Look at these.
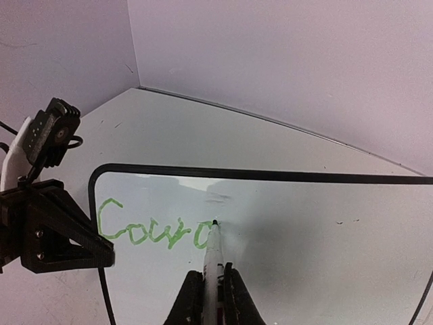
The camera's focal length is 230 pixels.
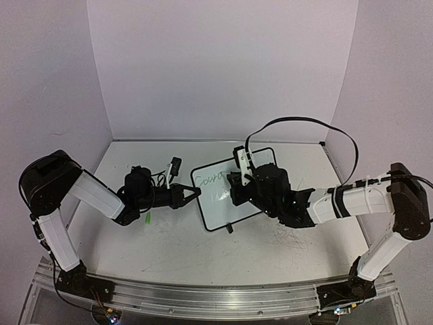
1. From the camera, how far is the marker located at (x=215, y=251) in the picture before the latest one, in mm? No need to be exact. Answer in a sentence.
Measured from the camera, the marker located at (x=215, y=251) in the picture before the latest one is 111mm away.
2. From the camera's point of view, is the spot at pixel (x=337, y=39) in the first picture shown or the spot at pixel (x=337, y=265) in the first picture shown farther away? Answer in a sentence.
Of the spot at pixel (x=337, y=265) in the first picture shown and the spot at pixel (x=337, y=39) in the first picture shown, the more distant from the viewpoint is the spot at pixel (x=337, y=39) in the first picture shown.
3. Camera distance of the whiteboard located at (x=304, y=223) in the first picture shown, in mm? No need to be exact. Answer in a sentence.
The range from the camera to the whiteboard located at (x=304, y=223) in the first picture shown is 134mm.
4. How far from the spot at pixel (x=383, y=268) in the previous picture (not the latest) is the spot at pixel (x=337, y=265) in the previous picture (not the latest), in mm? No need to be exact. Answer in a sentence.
Between the spot at pixel (x=337, y=265) in the previous picture (not the latest) and the spot at pixel (x=383, y=268) in the previous picture (not the latest), the distance is 46mm.
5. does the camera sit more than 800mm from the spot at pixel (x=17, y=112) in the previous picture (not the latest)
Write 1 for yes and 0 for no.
0
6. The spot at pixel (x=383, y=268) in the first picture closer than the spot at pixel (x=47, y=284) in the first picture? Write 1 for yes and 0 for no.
1
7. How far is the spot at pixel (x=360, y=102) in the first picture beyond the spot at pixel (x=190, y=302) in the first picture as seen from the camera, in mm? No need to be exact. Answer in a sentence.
The depth offset of the spot at pixel (x=360, y=102) in the first picture relative to the spot at pixel (x=190, y=302) in the first picture is 362mm.
